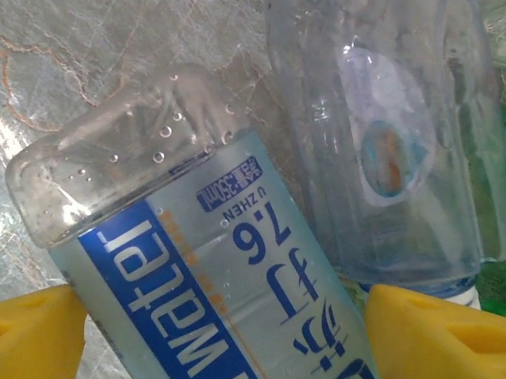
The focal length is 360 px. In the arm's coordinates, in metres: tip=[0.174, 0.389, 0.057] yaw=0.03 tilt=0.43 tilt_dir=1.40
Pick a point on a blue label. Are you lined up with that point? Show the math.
Blue label: pixel (129, 248)
Spot straight below the gripper: (227, 301)
Offset right in the image ≈ -0.022 m
Offset up in the image ≈ 0.018 m
Image right, in the arm's axes = (cos(yaw), sin(yaw)) = (cos(0.03), sin(0.03)) = (1.000, 0.030)
Image up, in the arm's axes = (-sin(yaw), cos(yaw)) = (-0.030, 1.000)
Move = offset right × image right + offset up × image up = -0.022 × (1.000, 0.030) + 0.018 × (-0.030, 1.000) = (-0.023, 0.017) m
New position = tip + move = (0.174, 0.389) + (-0.023, 0.017) = (0.151, 0.406) m
Distance to move = √((-0.023)² + 0.017²) = 0.029 m
Lined up (within 0.02 m)? 0.029 ≥ 0.02, so no
